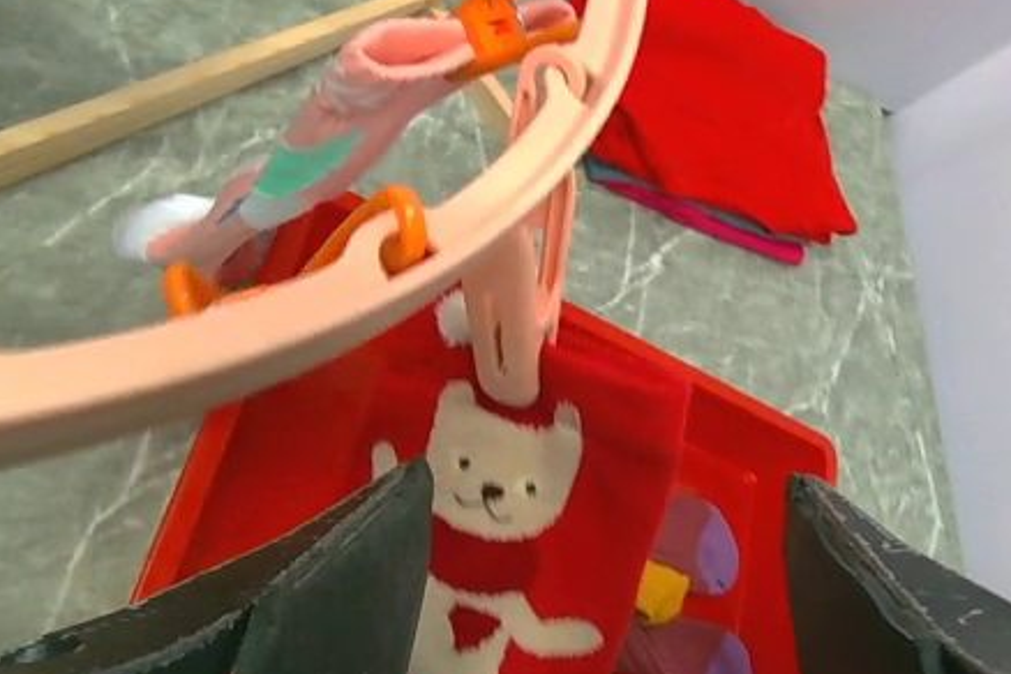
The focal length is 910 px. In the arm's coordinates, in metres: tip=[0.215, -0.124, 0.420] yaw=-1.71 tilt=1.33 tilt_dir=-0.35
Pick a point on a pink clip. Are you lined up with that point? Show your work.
Pink clip: at (513, 319)
Spot straight below the gripper: (117, 644)
Error right in the image ~ -0.008 m, after correcting for the viewing angle (in raw pixels, the point is right of the landing spot)
Error up in the image ~ 0.036 m
Image right, in the arm's axes = (cos(yaw), sin(yaw)) = (cos(-1.71), sin(-1.71)) = (-0.139, -0.990)
Image up, in the arm's axes = (-sin(yaw), cos(yaw)) = (0.990, -0.139)
Move = error right * image right + error up * image up = -0.008 * (-0.139, -0.990) + 0.036 * (0.990, -0.139) = (0.037, 0.003) m
New position = tip + move = (0.215, -0.124) + (0.037, 0.003) = (0.252, -0.121) m
Distance to move = sqrt(0.037**2 + 0.003**2) = 0.037 m
Lined up (within 0.02 m)? 0.037 >= 0.02, so no
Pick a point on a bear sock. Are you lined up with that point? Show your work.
Bear sock: at (520, 536)
Spot straight below the gripper: (117, 644)
Error right in the image ~ 0.020 m
Error up in the image ~ 0.004 m
Image right, in the arm's axes = (cos(yaw), sin(yaw)) = (cos(-1.71), sin(-1.71)) = (-0.139, -0.990)
Image up, in the arm's axes = (-sin(yaw), cos(yaw)) = (0.990, -0.139)
Move = error right * image right + error up * image up = 0.020 * (-0.139, -0.990) + 0.004 * (0.990, -0.139) = (0.001, -0.020) m
New position = tip + move = (0.215, -0.124) + (0.001, -0.020) = (0.216, -0.144) m
Distance to move = sqrt(0.001**2 + (-0.020)**2) = 0.02002 m
Lined up (within 0.02 m)? 0.02002 >= 0.02, so no
